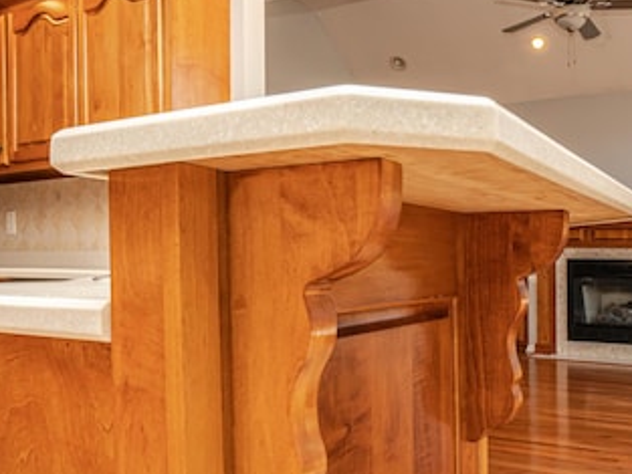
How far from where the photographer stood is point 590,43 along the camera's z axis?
6568 millimetres

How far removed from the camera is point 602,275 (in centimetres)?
701

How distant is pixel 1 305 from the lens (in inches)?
26.1

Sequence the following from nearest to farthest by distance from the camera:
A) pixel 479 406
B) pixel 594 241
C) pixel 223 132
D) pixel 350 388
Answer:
pixel 223 132 → pixel 350 388 → pixel 479 406 → pixel 594 241

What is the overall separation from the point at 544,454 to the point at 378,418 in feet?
10.1

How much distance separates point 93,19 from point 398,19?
4356 mm

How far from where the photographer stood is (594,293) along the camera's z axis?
7108 millimetres

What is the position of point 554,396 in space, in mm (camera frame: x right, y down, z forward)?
(1745, 1175, 5105)

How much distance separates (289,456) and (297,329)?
10 centimetres

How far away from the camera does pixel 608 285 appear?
23.1 feet

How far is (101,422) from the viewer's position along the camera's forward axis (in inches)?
23.6

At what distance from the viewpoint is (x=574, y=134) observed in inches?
290

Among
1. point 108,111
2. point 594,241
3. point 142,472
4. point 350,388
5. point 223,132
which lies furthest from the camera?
point 594,241

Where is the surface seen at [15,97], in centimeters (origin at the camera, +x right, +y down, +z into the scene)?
(-139, -64, 330)

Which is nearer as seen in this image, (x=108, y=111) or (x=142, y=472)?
(x=142, y=472)

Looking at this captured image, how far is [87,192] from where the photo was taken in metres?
3.52

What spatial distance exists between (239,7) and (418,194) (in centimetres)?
255

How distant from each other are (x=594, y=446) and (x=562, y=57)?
429 cm

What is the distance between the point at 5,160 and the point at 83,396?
304 cm

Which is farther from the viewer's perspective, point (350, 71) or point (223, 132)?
point (350, 71)

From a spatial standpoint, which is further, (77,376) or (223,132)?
(77,376)

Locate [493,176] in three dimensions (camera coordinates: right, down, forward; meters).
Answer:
(0.15, -0.05, 0.59)

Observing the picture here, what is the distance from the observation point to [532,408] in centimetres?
469
